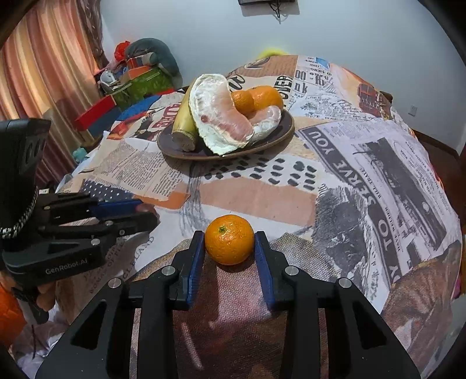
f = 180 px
> Can I get the width of the orange at x=229, y=238? Answer in centimetres. Digits only.
3.1
> Any idea how far the orange at x=229, y=238 is from the dark round plate at x=285, y=128? Answer in centimetres. Digits only.
16.2
